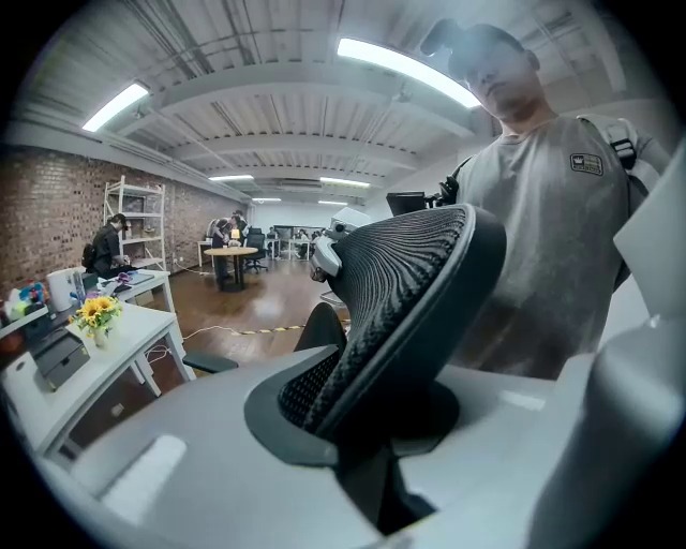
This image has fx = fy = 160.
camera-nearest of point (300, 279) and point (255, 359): point (255, 359)
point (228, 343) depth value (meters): 1.35
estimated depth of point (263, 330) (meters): 1.67
